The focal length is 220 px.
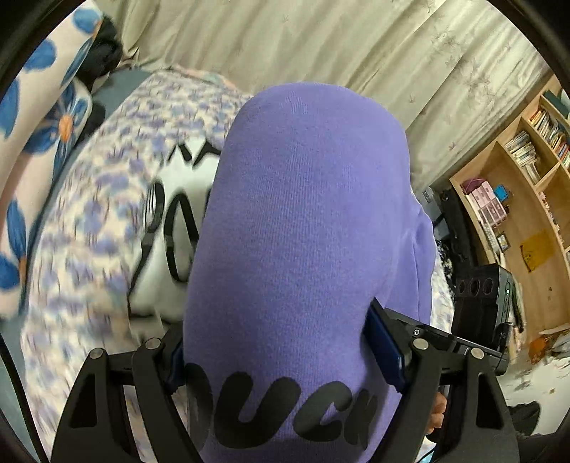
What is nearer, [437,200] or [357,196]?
[357,196]

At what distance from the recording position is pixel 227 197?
0.302 ft

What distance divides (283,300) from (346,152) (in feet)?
0.23

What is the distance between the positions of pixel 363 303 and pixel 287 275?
0.04 meters

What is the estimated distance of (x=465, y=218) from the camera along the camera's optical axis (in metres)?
0.98

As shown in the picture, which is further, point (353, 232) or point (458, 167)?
point (458, 167)

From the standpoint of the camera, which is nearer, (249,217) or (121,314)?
(249,217)

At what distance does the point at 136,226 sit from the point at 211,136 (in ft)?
1.10

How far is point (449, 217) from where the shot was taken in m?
1.06

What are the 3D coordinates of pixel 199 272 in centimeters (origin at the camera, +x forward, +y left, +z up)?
(8.7, 3.5, -1.3)

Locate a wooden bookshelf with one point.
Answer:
(527, 199)

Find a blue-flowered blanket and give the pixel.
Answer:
(46,118)

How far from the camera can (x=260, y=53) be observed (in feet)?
2.29

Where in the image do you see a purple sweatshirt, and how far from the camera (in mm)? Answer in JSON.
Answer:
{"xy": [303, 221], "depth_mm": 84}

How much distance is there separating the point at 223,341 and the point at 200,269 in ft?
0.10

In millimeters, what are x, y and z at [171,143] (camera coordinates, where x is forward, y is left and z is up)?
(453, 276, 241)

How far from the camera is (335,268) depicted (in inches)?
3.25

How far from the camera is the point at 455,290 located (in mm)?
994

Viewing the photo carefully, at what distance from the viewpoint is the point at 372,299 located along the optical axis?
0.313ft

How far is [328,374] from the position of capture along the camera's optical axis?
7.2 cm
